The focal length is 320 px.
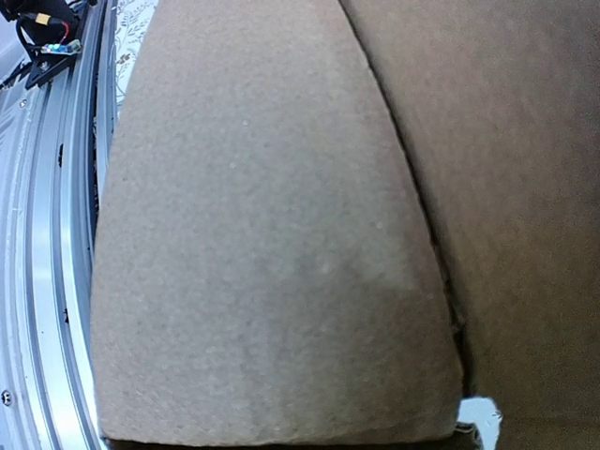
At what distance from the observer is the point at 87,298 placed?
14.5 cm

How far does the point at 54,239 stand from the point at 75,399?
9.7 cm

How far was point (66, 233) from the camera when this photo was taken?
158 mm

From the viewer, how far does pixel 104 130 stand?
0.20 meters

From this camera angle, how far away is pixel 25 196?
0.18 meters

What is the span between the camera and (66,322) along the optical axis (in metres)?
0.14

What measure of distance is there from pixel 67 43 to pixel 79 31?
27 mm

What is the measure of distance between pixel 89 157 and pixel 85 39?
0.20 meters

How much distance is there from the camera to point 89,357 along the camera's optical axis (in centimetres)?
12.8

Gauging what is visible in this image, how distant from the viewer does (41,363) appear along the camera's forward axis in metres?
0.13

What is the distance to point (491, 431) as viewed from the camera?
0.10m

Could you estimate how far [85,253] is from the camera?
159 millimetres

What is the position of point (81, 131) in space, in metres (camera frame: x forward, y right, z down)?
(0.199, -0.169, -0.070)

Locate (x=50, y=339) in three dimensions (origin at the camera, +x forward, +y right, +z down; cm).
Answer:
(13.1, -14.0, 6.5)

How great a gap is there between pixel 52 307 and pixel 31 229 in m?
0.07

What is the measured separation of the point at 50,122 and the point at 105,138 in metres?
0.08

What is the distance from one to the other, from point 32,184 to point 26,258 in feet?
0.20

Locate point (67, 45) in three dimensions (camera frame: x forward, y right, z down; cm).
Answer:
(23.8, -24.6, -18.7)
